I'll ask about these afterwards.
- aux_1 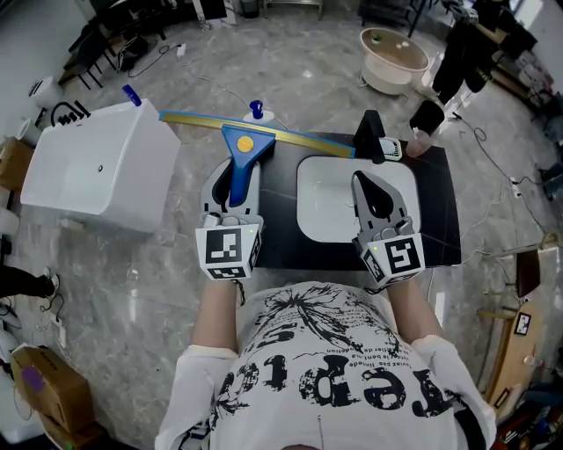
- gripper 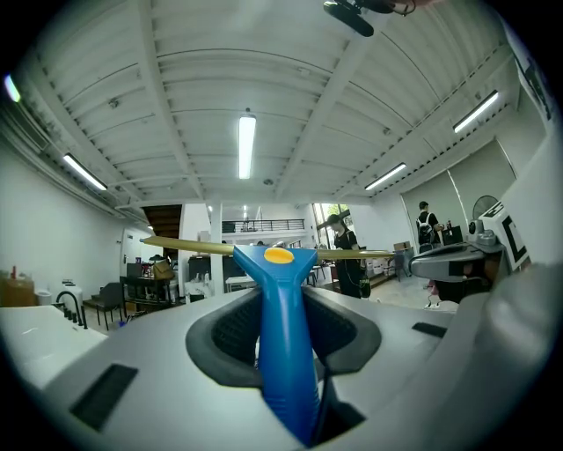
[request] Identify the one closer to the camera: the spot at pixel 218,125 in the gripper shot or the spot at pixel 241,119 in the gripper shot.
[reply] spot at pixel 241,119 in the gripper shot
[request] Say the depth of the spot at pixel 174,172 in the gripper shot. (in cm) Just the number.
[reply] 232
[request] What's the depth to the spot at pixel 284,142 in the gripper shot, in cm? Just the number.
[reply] 212
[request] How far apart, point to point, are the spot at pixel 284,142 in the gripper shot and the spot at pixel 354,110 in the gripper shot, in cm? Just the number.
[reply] 126
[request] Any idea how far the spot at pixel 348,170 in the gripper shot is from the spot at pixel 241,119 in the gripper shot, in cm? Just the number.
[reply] 284
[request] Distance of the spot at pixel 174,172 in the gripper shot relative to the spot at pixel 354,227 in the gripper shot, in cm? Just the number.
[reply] 728
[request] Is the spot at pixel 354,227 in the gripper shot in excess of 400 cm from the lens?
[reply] yes
